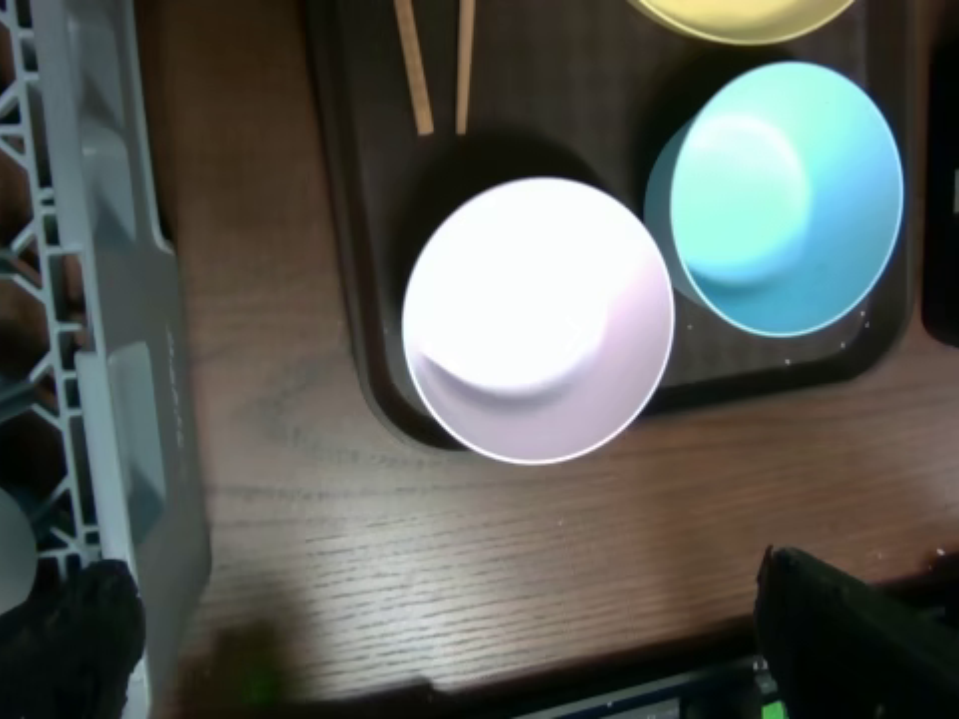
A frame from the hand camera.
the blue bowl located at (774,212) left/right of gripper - Right
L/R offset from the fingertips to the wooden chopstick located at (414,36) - Left 10mm
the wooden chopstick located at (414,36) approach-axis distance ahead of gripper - 251mm
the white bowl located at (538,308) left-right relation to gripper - Right
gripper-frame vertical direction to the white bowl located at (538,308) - Down
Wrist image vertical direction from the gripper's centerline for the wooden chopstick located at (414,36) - Up
